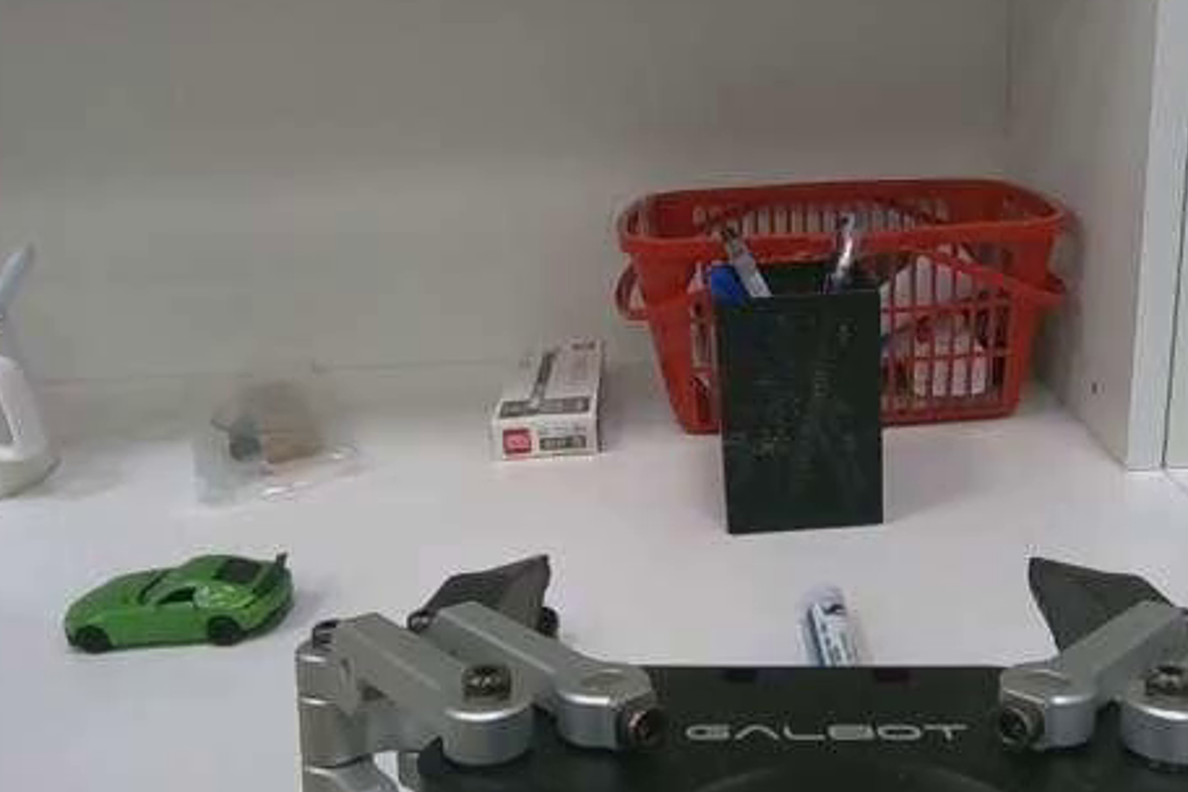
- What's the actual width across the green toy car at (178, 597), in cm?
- 3.0 centimeters
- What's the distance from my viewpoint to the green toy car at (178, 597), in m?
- 0.391 meters
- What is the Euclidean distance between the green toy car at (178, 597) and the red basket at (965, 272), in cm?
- 38.5 centimeters
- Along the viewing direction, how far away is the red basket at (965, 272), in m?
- 0.529 meters
